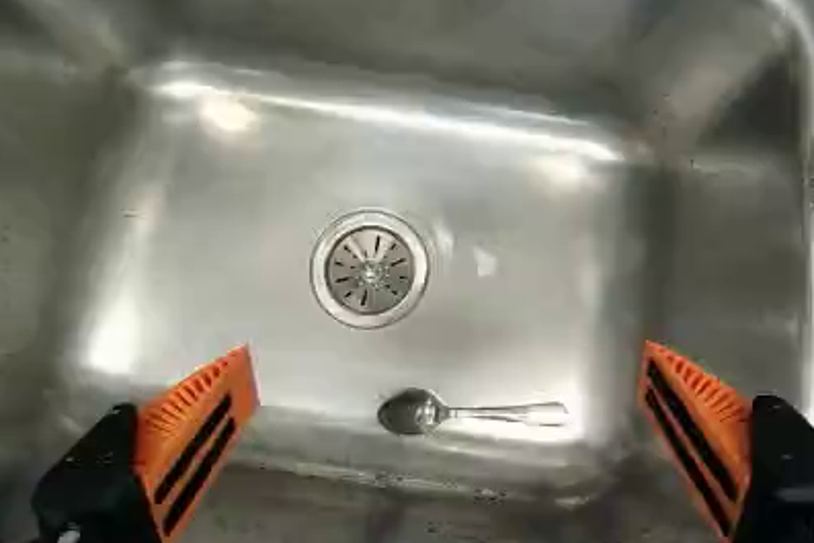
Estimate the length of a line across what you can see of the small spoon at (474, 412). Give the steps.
Actual size ≈ 16.6 cm
Edge pixels: (378, 412), (566, 412)
Size in the image = 566 - 378 = 188 px
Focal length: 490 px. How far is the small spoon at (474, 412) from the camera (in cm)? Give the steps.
Depth = focal length × actual size / size in the image = 490 × 16.6 / 188 = 43.3 cm
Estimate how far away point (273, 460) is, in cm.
41.5
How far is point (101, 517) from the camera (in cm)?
10.6
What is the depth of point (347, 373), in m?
0.438
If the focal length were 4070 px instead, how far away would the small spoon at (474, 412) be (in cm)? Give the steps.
Depth = focal length × actual size / size in the image = 4070 × 16.6 / 188 = 359.4 cm
